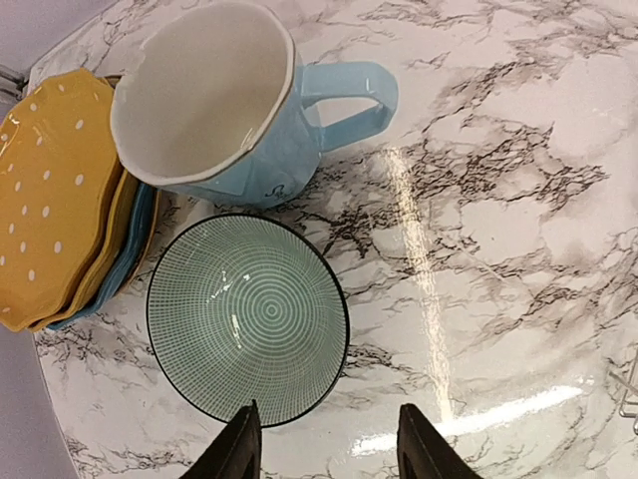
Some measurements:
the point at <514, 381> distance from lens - 7 inches.
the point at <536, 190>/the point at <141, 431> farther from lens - The point at <141, 431>.
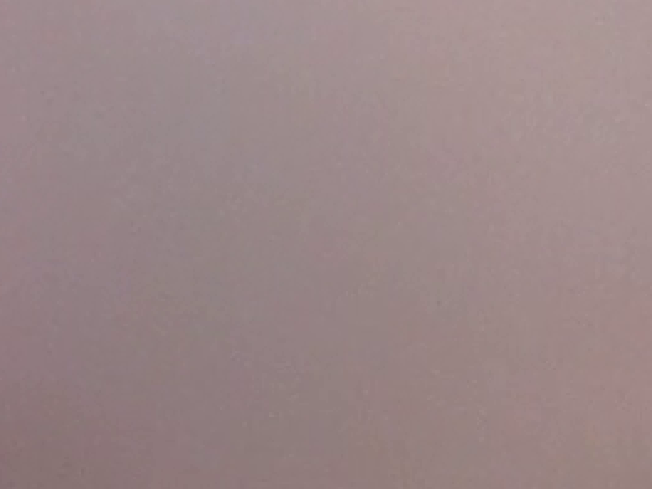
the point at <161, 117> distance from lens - 28 inches.
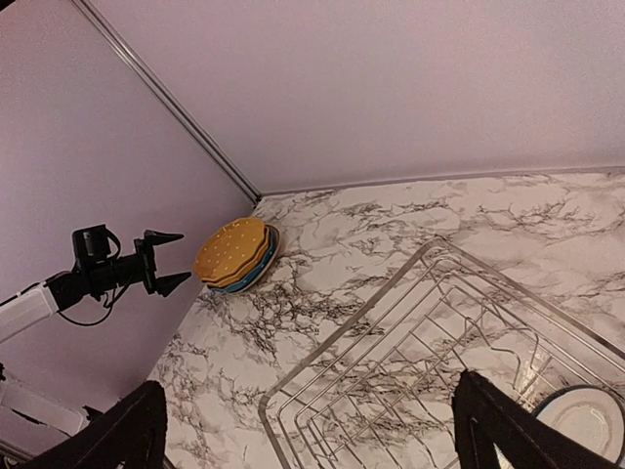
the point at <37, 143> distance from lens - 24 inches.
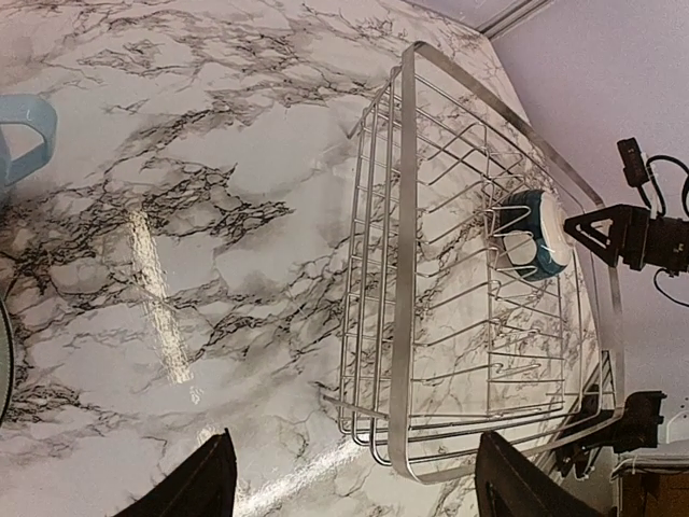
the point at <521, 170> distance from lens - 21 inches.
